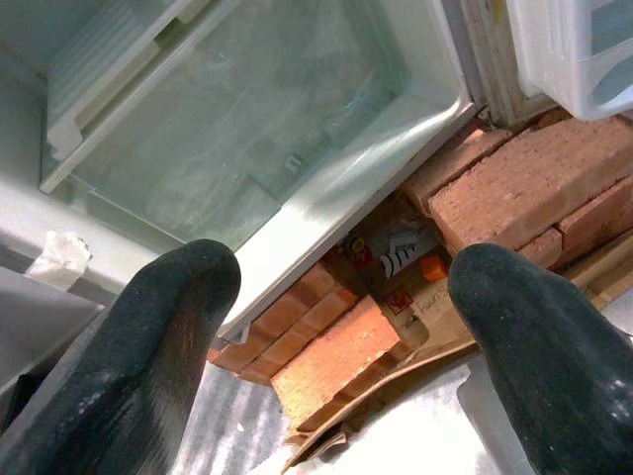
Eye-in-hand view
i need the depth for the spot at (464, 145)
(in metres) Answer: 0.505 m
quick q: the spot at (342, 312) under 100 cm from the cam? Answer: yes
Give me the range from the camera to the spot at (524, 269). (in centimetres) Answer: 7.9 cm
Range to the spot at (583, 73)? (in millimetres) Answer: 300 mm
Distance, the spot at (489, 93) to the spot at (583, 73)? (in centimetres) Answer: 14.0 cm
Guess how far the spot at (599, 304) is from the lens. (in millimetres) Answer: 522 mm
